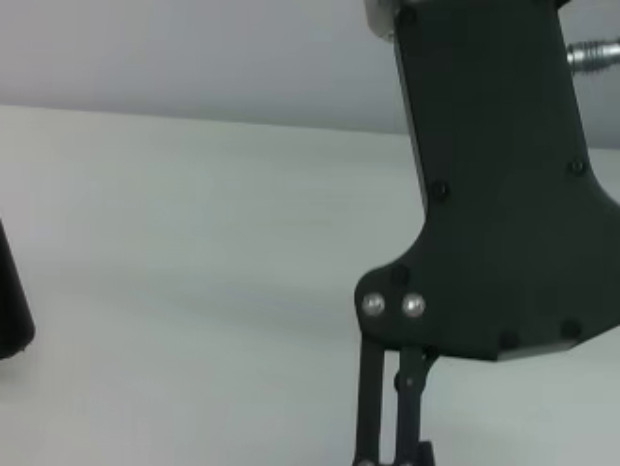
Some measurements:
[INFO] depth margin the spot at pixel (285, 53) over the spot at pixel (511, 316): 55.6 centimeters
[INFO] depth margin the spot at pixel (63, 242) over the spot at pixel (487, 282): 35.8 centimeters
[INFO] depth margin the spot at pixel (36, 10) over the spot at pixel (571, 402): 36.0 centimeters
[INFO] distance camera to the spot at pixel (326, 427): 46.5 centimeters
